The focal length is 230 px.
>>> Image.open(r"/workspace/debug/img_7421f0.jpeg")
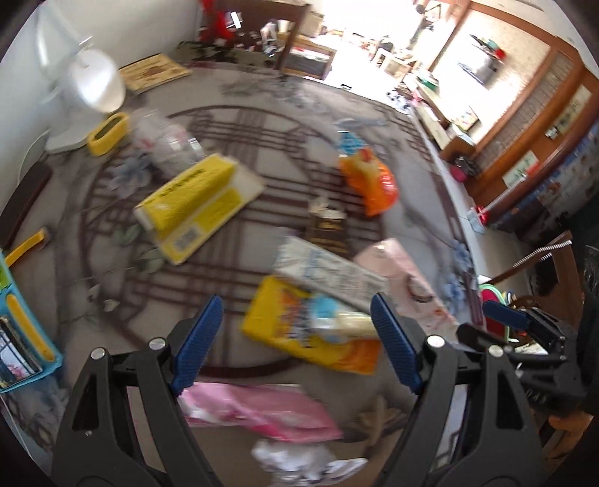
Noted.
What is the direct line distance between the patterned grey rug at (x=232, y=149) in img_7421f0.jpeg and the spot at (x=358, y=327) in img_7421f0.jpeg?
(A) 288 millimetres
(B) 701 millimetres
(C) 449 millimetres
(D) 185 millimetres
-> (A)
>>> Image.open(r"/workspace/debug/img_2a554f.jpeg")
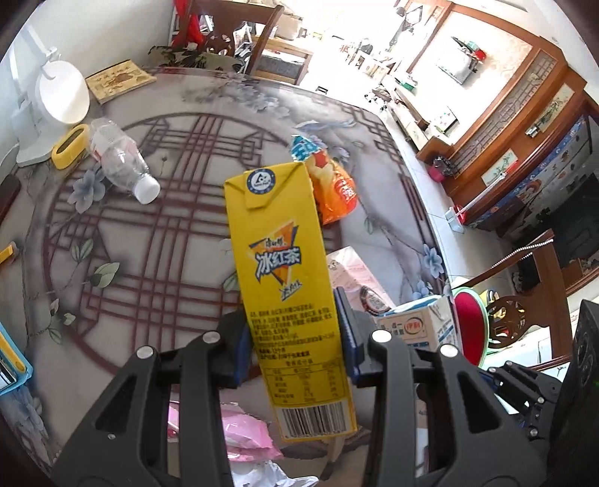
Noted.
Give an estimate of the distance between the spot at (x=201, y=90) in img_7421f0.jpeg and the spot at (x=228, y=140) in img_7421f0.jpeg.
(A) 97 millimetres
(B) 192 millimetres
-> (B)
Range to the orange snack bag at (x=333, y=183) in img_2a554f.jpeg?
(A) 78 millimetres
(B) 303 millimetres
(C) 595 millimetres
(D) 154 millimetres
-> (B)
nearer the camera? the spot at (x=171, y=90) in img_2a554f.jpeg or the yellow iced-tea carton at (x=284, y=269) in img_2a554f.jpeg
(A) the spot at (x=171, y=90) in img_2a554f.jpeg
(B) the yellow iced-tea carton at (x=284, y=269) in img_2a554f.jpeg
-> (B)
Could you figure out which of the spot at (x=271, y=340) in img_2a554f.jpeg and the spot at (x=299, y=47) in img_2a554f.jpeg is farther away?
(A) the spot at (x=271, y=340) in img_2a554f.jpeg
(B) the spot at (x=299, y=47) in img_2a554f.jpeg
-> (B)
